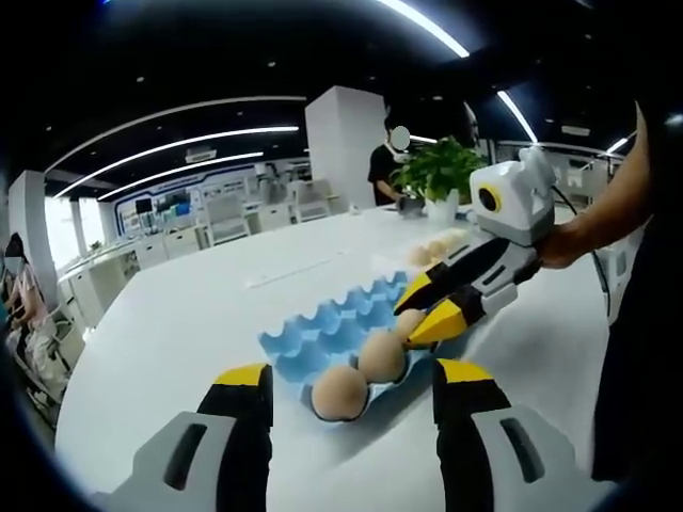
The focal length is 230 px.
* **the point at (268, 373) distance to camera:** 3.9 inches
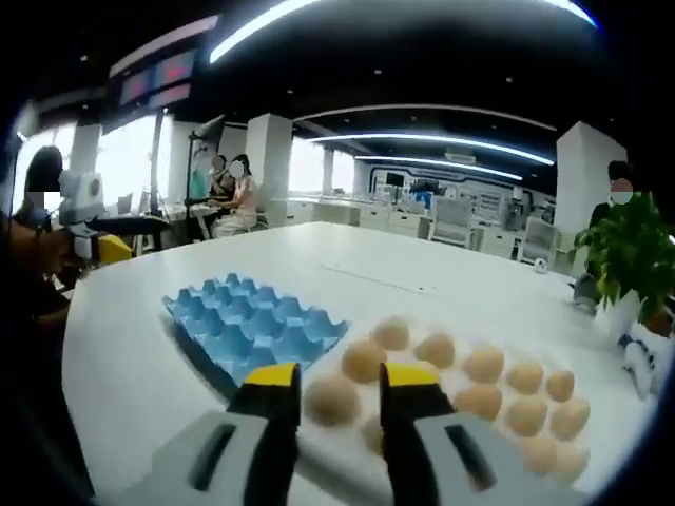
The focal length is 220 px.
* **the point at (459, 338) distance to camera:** 8.5 inches
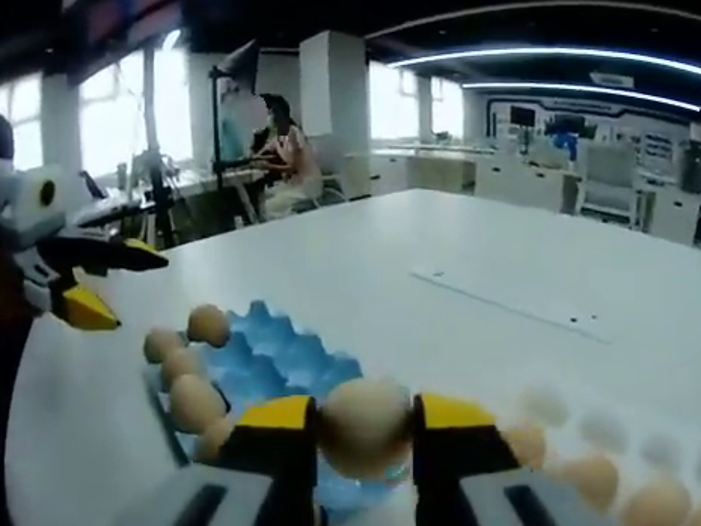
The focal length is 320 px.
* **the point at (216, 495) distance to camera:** 1.9 inches
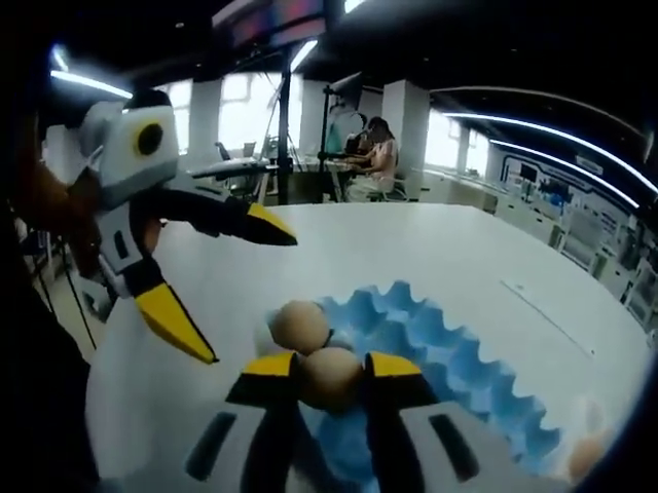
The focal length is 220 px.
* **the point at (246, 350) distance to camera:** 6.3 inches
